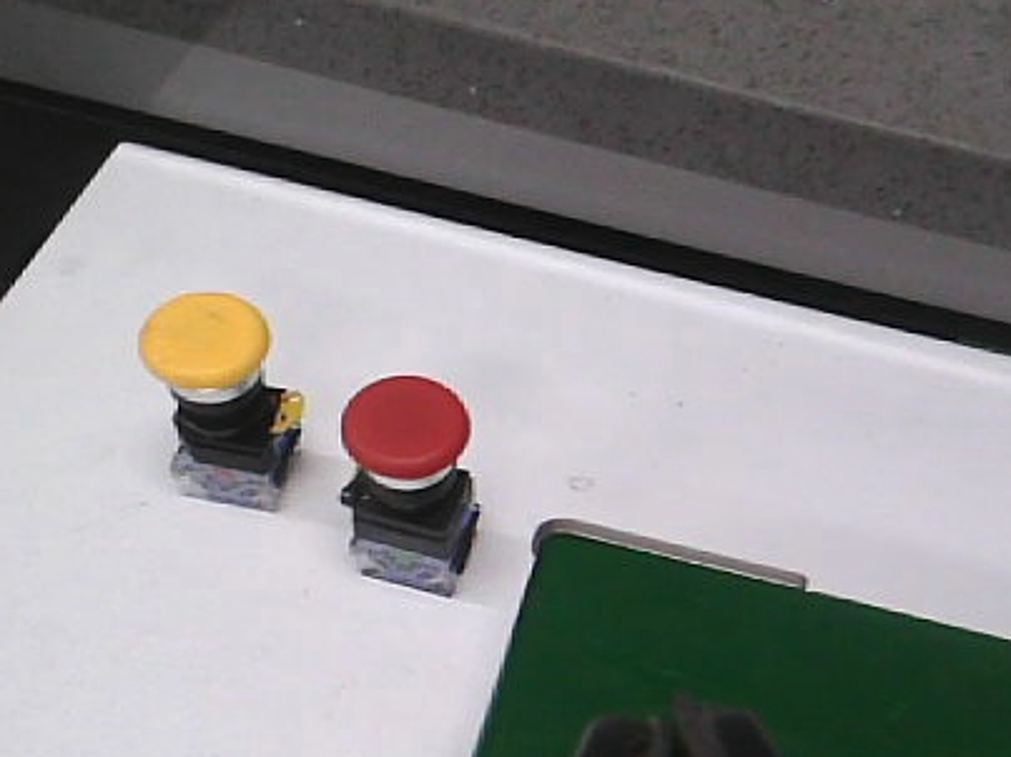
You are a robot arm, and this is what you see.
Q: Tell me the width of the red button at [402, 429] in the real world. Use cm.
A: 3.7 cm
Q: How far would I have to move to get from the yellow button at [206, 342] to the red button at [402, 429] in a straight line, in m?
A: 0.068 m
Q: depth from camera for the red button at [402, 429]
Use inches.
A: 14.4 in
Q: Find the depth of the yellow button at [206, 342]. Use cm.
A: 37.7 cm
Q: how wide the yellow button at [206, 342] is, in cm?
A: 3.7 cm
